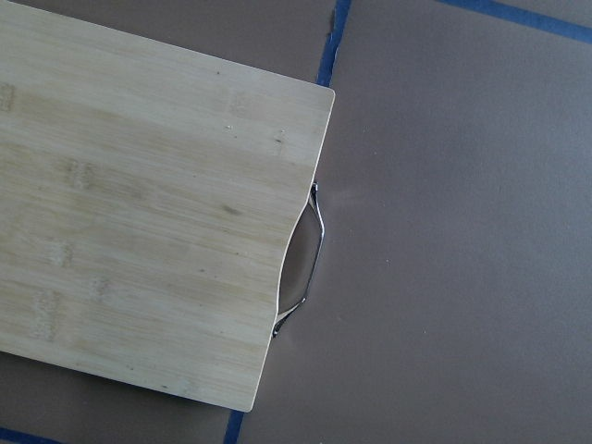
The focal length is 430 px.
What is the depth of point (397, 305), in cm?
32.2
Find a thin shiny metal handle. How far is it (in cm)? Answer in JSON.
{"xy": [313, 203], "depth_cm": 31.2}
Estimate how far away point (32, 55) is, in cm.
29.0
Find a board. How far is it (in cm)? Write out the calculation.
Position in the image: (159, 161)
Edges: (81, 371), (168, 45)
Size in pixels = √((168 - 81)² + (371 - 45)²) = 337 px
Actual size ≈ 24.1 cm
Distance = focal length × actual size / size in pixels = 430 × 24.1 / 337 = 30.8 cm
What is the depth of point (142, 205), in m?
0.30
